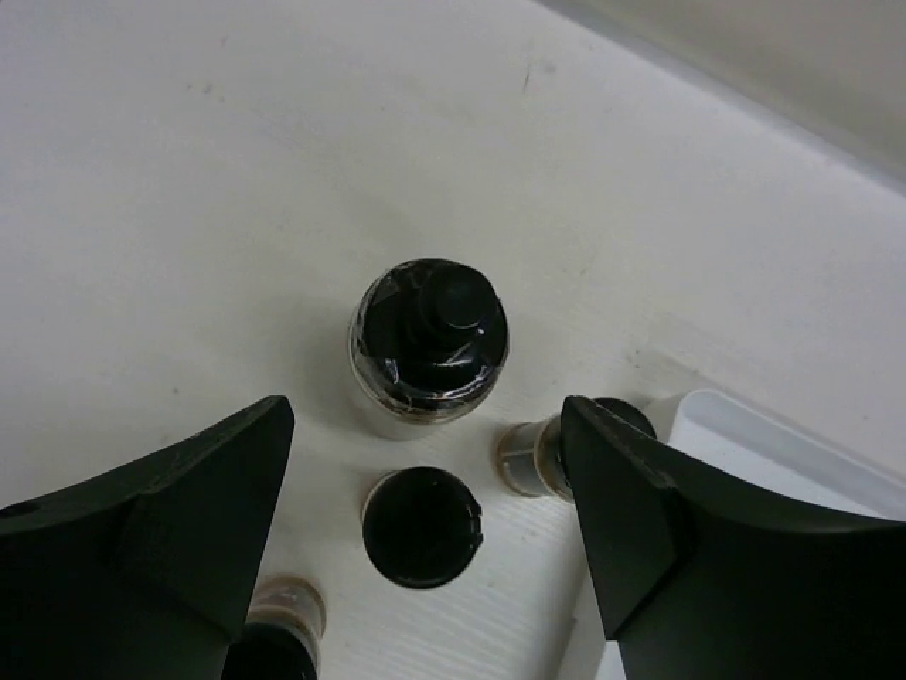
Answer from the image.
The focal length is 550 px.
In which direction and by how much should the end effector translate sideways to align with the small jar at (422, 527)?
0.2 cm left
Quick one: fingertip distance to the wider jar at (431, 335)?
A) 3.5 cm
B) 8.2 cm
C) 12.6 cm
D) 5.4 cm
A)
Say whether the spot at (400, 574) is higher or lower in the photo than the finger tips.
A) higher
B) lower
B)
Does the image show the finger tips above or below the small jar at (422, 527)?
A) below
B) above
B)
